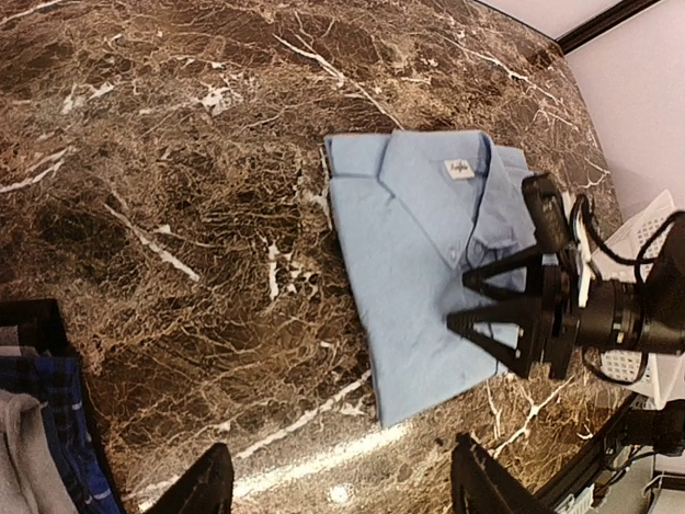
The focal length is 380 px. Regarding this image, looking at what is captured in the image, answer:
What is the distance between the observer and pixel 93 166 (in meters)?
0.217

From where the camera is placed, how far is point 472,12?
475 mm

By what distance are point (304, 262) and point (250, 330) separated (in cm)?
6.4

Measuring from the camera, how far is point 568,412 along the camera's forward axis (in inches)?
15.88

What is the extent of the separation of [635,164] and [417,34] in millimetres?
561

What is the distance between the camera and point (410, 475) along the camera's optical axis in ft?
0.932

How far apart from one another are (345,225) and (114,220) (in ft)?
0.547

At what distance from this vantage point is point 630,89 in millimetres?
573

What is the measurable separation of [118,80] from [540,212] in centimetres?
32.3

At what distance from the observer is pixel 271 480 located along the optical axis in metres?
0.234

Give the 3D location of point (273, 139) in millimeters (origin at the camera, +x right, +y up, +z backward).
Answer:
(-54, 92, -284)

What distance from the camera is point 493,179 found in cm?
35.9

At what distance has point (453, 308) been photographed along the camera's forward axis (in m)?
0.314

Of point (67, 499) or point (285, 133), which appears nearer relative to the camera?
point (67, 499)

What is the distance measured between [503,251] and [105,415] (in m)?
0.364

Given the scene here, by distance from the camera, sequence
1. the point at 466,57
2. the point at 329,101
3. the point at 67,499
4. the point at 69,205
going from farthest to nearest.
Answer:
the point at 466,57, the point at 329,101, the point at 69,205, the point at 67,499

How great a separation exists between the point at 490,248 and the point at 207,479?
32.5 centimetres

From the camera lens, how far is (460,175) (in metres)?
0.346

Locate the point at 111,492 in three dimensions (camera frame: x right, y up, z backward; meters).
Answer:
(-0.136, -0.140, -0.163)

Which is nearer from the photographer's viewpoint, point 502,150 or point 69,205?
point 69,205

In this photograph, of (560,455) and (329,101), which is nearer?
(329,101)

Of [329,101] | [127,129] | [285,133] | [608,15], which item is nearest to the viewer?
[127,129]

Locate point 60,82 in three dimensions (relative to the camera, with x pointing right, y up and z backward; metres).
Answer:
(-0.214, 0.134, -0.209)
